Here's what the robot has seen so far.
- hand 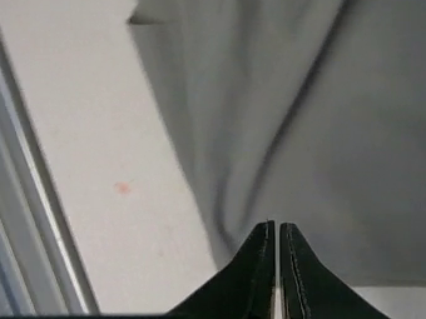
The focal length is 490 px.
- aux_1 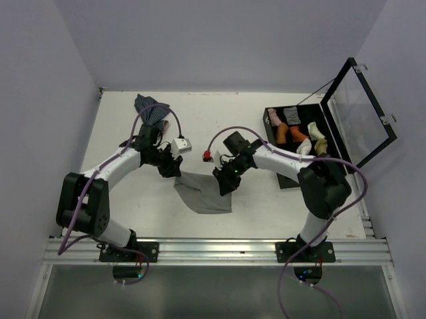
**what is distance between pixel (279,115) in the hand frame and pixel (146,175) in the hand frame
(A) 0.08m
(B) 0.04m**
A

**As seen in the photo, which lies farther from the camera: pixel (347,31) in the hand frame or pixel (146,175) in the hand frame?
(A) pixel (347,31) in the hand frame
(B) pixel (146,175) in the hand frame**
B

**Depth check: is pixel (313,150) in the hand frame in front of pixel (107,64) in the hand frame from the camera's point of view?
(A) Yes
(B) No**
A

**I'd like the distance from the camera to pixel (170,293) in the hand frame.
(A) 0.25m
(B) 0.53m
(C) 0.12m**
A

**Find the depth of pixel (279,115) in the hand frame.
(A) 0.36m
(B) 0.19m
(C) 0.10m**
B

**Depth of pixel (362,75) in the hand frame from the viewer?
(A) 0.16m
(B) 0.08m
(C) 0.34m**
A

